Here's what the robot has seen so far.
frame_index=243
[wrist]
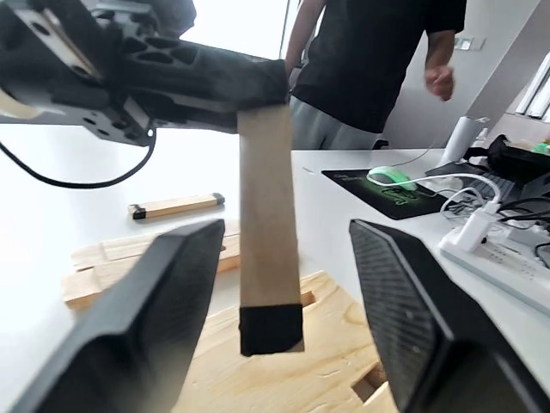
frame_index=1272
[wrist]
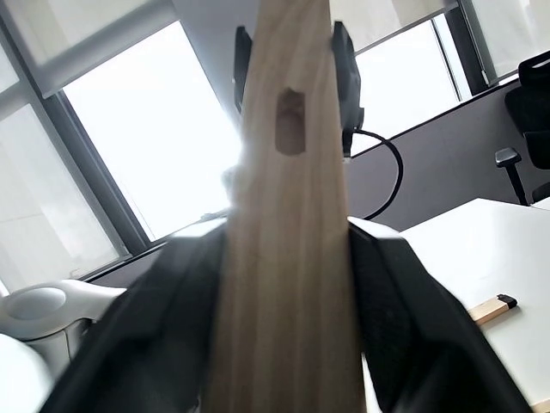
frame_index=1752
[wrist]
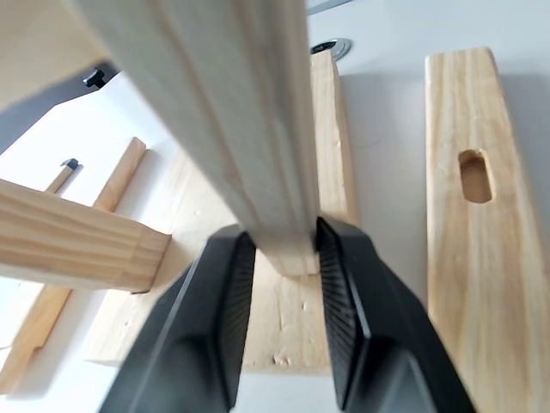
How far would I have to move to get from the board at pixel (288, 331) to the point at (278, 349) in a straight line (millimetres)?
distance from the board at pixel (288, 331) to the point at (278, 349) is roughly 8 millimetres
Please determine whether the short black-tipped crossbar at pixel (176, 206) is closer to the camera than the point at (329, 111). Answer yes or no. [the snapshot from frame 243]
Yes
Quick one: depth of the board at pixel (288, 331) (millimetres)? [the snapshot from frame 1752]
The board at pixel (288, 331) sits 109 millimetres from the camera.
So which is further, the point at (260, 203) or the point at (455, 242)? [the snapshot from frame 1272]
Of the point at (260, 203) and the point at (455, 242), the more remote from the camera is the point at (455, 242).
